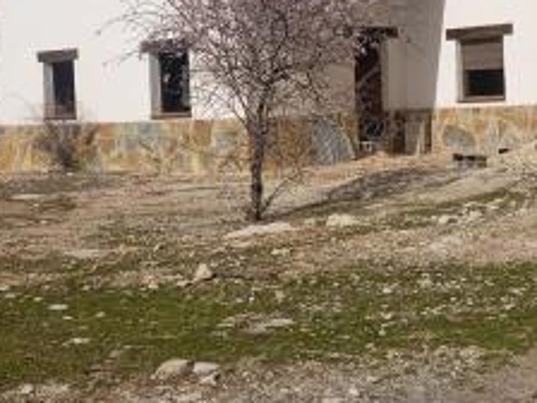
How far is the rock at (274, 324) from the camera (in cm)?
772.1
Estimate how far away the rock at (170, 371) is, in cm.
671.5
